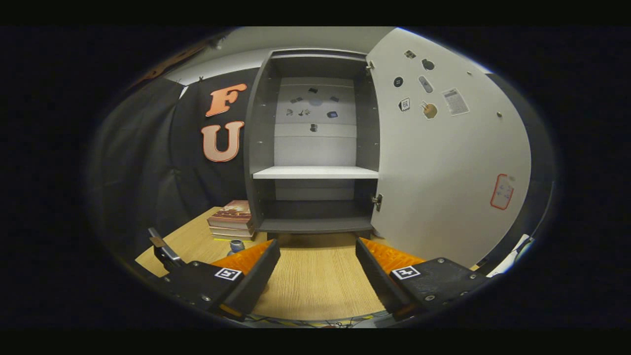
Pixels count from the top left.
Input: i need the depth for point (387, 124)
(in cm) Just the number.
Output: 37.1
Input: Which of point (275, 71) and point (412, 240) is the camera farther from?
Output: point (275, 71)
Input: How far is point (295, 122) located from point (349, 243), in cm? Just the number.
Output: 62.3
